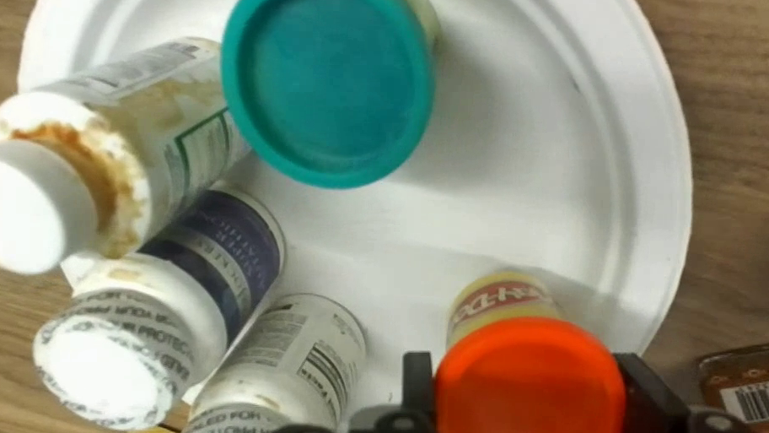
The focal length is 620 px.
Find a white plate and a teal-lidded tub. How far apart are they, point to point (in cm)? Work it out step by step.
White plate: pixel (542, 165), depth ≈ 19.8 cm
Teal-lidded tub: pixel (328, 91), depth ≈ 14.9 cm
Gap across the image ≈ 6.2 cm
Depth gap = 19.8 - 14.9 = 4.9 cm
Total distance = √(gap across the image² + depth gap²) = √(6.2² + 4.9²) = 7.9 cm
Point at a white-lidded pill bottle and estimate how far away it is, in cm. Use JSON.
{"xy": [129, 159], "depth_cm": 13.9}
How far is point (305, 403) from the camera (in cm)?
19.3
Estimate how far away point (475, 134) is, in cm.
19.7
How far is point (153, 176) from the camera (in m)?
0.144
